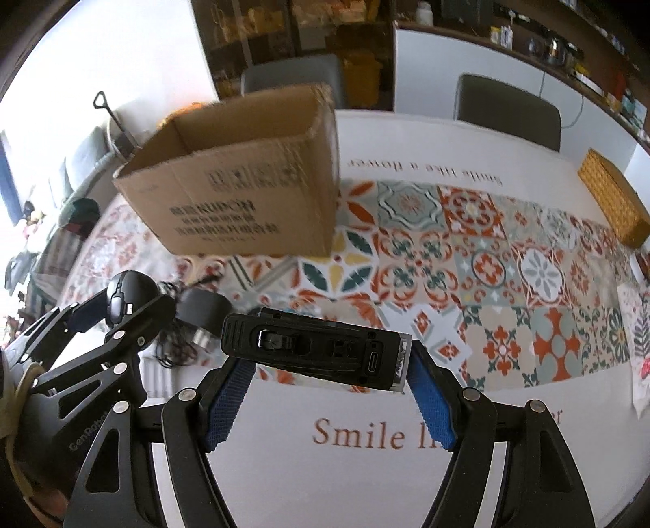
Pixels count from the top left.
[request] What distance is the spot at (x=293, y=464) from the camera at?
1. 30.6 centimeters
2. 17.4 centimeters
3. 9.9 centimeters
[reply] 2
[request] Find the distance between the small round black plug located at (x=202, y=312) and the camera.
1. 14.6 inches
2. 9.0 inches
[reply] 2
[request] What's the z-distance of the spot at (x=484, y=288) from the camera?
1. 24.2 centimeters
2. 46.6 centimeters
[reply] 1
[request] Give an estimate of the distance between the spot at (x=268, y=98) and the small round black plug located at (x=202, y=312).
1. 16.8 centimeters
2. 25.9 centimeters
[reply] 2
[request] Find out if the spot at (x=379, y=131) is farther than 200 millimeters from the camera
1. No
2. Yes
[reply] 2
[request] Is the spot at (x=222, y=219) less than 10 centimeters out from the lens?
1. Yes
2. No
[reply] 2
